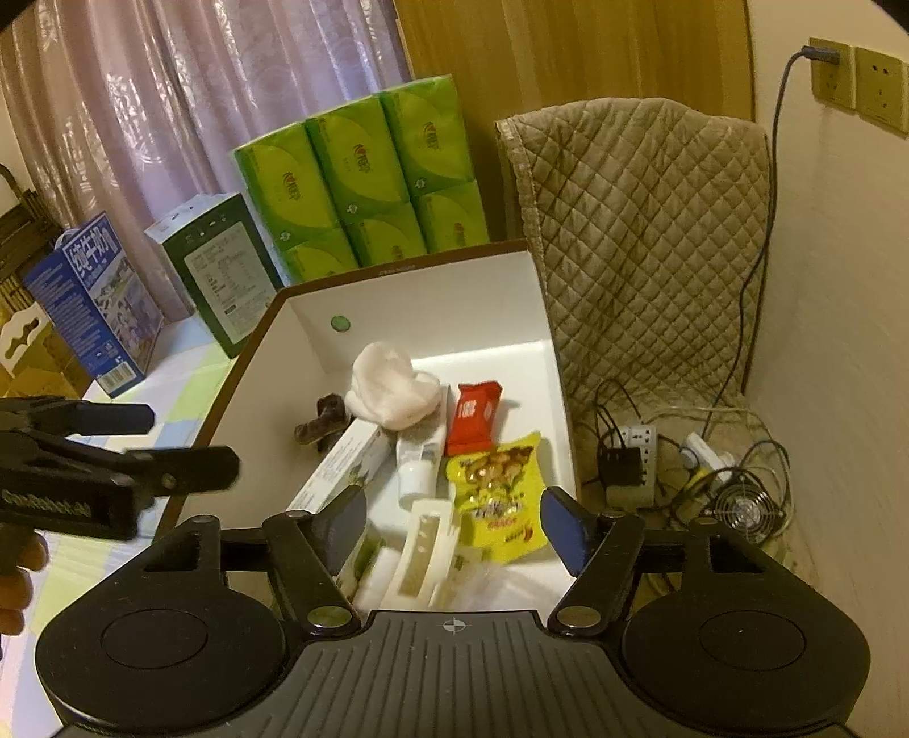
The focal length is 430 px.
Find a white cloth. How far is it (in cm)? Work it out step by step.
Location: (392, 395)
Endpoints: (353, 369), (430, 412)
Span in pixels = sqrt((430 - 353)^2 + (412 - 369)^2) = 88 px
Real span ≈ 7.6 cm
Distance = focal length * real span / span in pixels = 430 * 7.6 / 88 = 37.1 cm
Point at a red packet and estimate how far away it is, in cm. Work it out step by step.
Location: (471, 429)
Endpoints: (454, 416), (493, 422)
Span in pixels = sqrt((493 - 454)^2 + (422 - 416)^2) = 39 px
Real span ≈ 3.3 cm
Distance = focal length * real span / span in pixels = 430 * 3.3 / 39 = 36.4 cm
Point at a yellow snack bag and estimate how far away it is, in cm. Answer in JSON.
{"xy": [500, 485], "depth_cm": 29.8}
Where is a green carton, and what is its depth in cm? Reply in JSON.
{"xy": [351, 139], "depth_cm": 38.3}
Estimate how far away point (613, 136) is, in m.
0.451
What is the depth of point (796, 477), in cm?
52.4
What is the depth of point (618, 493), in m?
0.592
